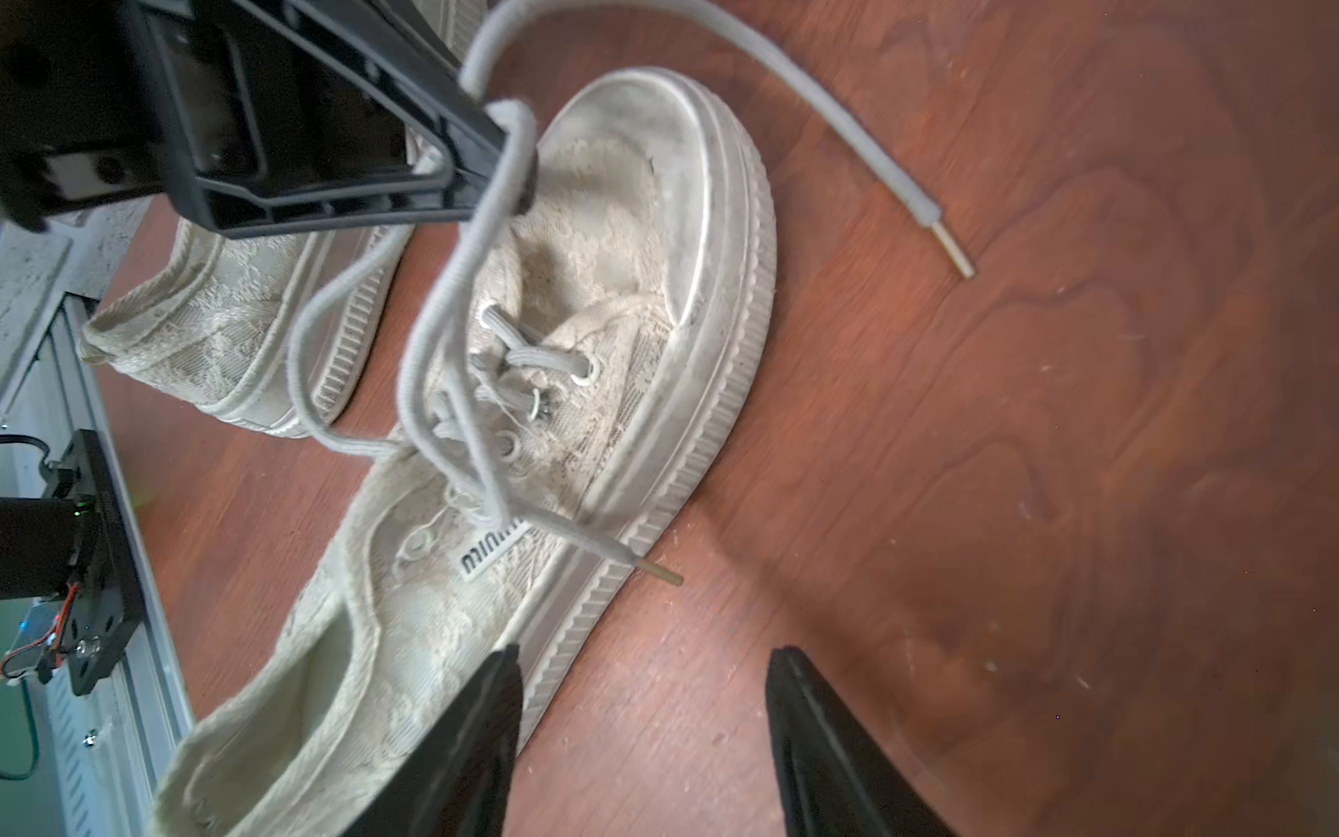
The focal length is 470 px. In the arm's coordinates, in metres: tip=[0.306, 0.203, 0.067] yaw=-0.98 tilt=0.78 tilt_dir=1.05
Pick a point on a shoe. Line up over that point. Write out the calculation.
Shoe: pixel (621, 309)
Where the gripper would land: (721, 627)
Offset right in the image ≈ -0.015 m
Offset up in the image ≈ 0.082 m
Image right, in the arm's axes = (cos(yaw), sin(yaw)) = (cos(-0.98), sin(-0.98)) = (0.557, -0.830)
Image up, in the arm's axes = (-sin(yaw), cos(yaw)) = (0.830, 0.557)
Move = offset right × image right + offset up × image up = -0.015 × (0.557, -0.830) + 0.082 × (0.830, 0.557) = (0.060, 0.058) m
Goal = tip + move = (0.306, 0.203) + (0.060, 0.058) = (0.366, 0.261) m
Length of the move = √(0.060² + 0.058²) = 0.083 m
Already lined up (within 0.02 m)? 0.083 ≥ 0.02, so no
